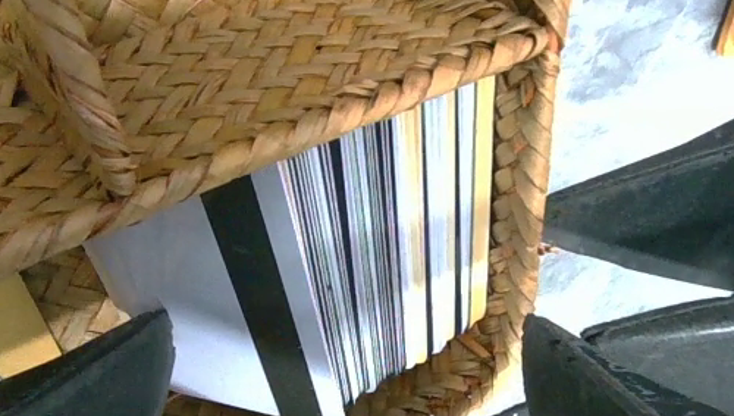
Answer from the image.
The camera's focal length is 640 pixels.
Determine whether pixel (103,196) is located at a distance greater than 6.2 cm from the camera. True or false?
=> true
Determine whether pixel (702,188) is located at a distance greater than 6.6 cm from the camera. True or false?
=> true
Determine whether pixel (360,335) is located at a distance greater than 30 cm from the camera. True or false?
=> false
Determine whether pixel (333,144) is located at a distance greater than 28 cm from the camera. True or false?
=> false
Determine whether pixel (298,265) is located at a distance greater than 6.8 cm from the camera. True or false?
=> true
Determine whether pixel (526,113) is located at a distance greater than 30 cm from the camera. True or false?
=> false
